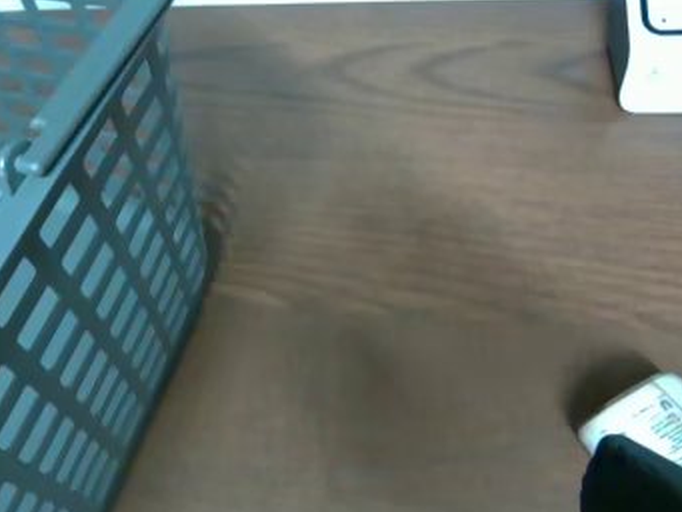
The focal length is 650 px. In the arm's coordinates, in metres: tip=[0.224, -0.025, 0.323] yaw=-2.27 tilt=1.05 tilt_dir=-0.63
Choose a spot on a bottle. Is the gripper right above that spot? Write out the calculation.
Bottle: at (659, 413)
Going straight down, the gripper lands: below the image
Gap right in the image ~ 0.180 m
Gap up in the image ~ 0.091 m
Image right, in the arm's axes = (cos(yaw), sin(yaw)) = (cos(-2.27), sin(-2.27)) = (-0.644, -0.765)
Image up, in the arm's axes = (-sin(yaw), cos(yaw)) = (0.765, -0.644)
Move = gap right * image right + gap up * image up = 0.180 * (-0.644, -0.765) + 0.091 * (0.765, -0.644) = (-0.046, -0.196) m
New position = tip + move = (0.224, -0.025) + (-0.046, -0.196) = (0.178, -0.221) m
Distance to move = sqrt((-0.046)**2 + (-0.196)**2) = 0.201 m
Lined up (within 0.02 m)? 0.201 >= 0.02, so no
